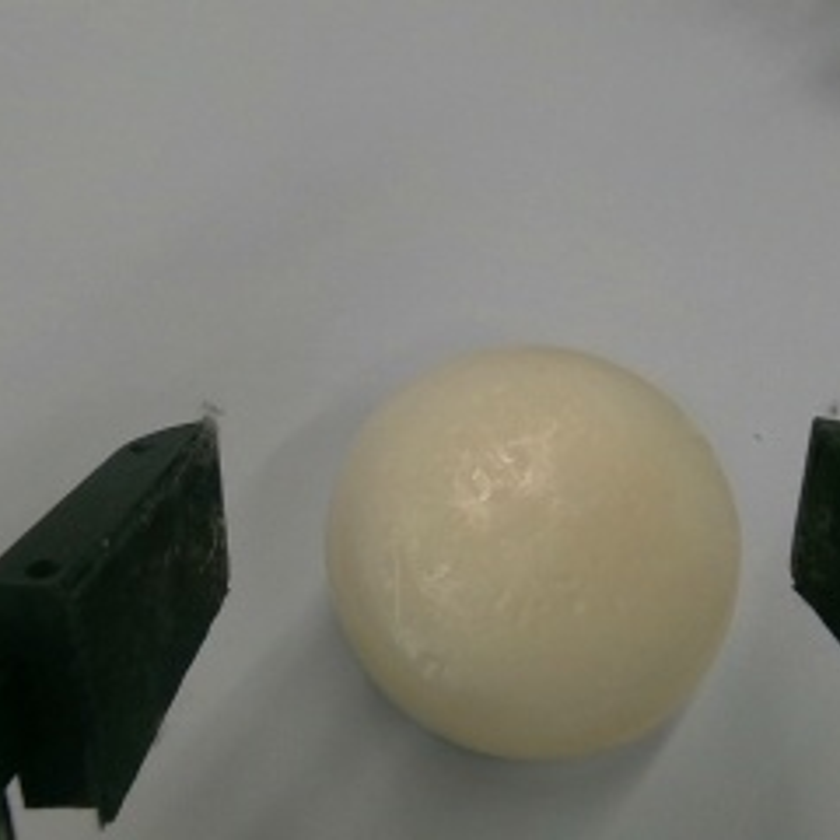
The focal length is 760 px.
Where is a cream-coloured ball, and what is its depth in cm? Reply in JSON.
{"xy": [537, 530], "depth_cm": 11.5}
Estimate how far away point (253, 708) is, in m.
0.135
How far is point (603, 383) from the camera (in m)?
0.129
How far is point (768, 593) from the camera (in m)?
0.147
